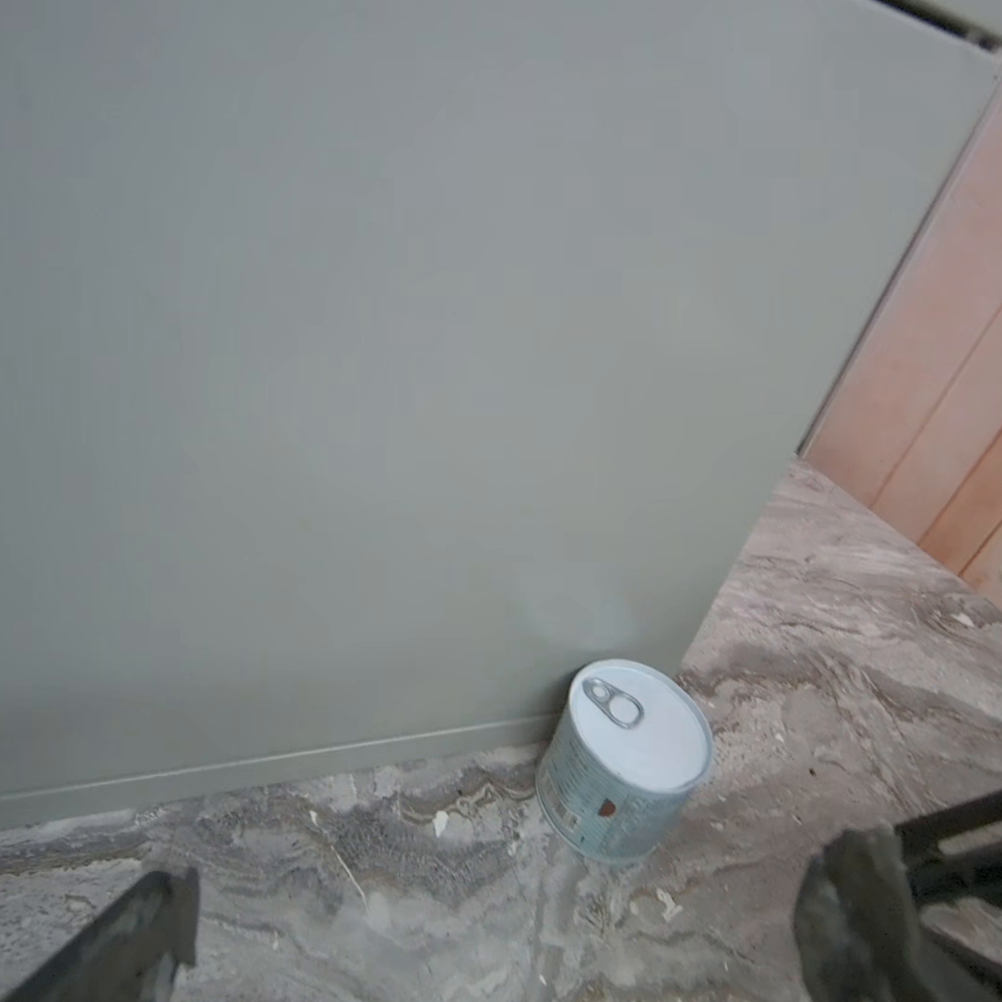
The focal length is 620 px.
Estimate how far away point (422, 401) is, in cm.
21.5
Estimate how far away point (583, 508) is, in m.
0.270
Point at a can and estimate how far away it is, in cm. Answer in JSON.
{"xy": [630, 753], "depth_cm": 29.6}
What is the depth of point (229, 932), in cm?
25.6
